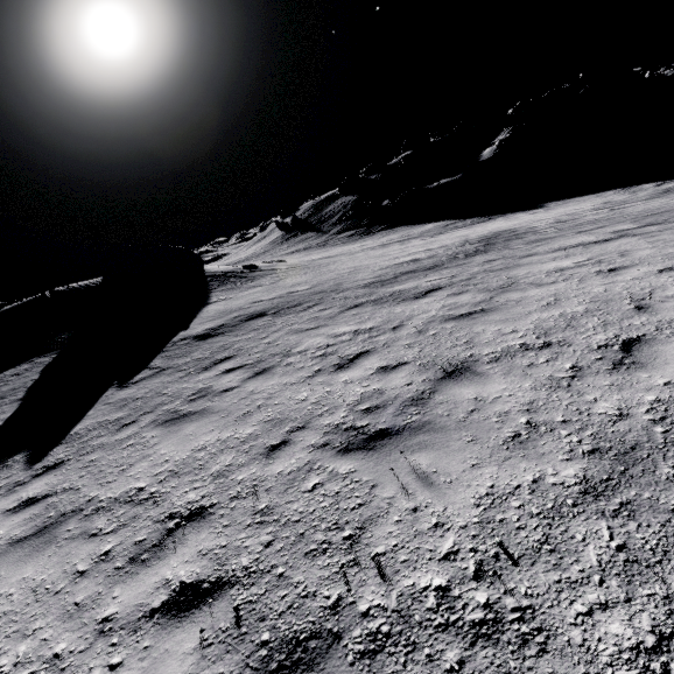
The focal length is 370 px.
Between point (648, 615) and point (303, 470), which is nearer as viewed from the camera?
point (648, 615)

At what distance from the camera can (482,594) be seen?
2522 millimetres

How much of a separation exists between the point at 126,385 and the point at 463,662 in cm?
1006

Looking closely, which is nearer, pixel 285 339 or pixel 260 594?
pixel 260 594

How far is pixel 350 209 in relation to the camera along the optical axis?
6530 cm

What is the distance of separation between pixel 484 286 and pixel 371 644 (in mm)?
8499

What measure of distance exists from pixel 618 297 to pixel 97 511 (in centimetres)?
853

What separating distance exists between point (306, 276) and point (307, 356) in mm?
12623

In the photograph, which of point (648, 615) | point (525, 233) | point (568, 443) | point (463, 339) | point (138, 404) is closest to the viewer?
point (648, 615)

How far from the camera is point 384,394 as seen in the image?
5.50 metres

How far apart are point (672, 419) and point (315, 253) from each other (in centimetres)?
4278

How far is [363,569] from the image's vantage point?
2.94m

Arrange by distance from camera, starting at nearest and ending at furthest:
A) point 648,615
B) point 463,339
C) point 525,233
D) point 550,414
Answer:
point 648,615 → point 550,414 → point 463,339 → point 525,233

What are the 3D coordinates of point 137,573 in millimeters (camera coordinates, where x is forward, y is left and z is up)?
(3599, 1922, -2268)

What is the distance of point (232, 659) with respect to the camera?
2.59m

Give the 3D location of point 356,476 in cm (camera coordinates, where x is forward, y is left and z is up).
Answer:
(400, -20, -149)

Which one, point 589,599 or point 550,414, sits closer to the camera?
point 589,599

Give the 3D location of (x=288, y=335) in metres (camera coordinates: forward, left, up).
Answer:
(10.00, 1.30, 0.05)

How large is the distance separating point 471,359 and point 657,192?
28142mm

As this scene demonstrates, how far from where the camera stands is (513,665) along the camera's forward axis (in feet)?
6.96

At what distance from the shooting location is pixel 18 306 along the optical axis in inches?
917

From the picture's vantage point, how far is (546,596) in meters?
2.40

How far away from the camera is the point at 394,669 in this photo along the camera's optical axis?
7.42 ft
